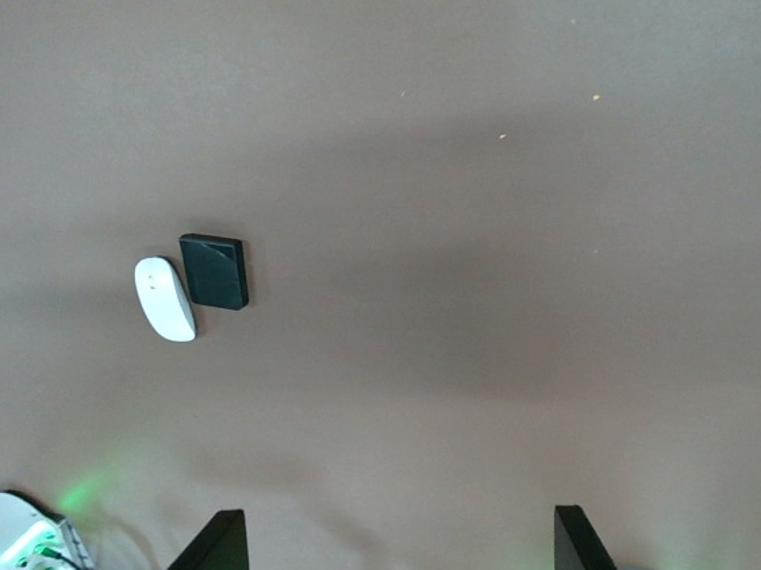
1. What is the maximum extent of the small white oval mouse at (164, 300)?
0.109 m
